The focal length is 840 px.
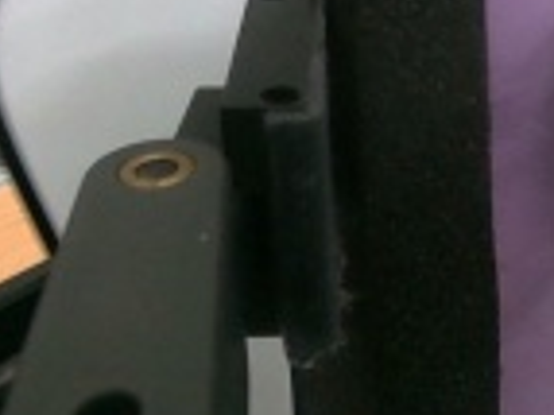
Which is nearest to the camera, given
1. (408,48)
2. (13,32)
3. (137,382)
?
(137,382)

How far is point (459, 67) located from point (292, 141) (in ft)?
0.104

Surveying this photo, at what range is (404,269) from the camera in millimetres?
106

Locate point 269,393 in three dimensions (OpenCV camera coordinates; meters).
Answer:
(-0.001, 0.036, 0.172)

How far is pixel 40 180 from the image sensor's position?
160 millimetres

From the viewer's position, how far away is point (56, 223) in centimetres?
16.2

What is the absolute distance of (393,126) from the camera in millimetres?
102

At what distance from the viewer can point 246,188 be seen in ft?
0.277

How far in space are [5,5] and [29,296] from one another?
3.47 inches

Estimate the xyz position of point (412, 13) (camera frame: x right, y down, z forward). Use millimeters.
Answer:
(16, -23, 98)

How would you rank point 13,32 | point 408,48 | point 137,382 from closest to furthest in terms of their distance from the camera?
point 137,382, point 408,48, point 13,32

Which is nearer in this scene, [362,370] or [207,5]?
[362,370]

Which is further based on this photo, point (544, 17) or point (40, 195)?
point (40, 195)

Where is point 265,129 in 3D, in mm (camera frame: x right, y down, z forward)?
(-1, -7, 80)

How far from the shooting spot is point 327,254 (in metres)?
0.084

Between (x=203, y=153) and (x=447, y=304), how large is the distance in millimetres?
43

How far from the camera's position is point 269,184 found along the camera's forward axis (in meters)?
0.083

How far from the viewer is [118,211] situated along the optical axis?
0.074 m

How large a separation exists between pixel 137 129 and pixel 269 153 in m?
0.087

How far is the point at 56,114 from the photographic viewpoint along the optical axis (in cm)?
15.9

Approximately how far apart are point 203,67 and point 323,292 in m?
0.090

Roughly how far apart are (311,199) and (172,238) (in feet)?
0.053

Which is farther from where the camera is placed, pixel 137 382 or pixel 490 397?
pixel 490 397
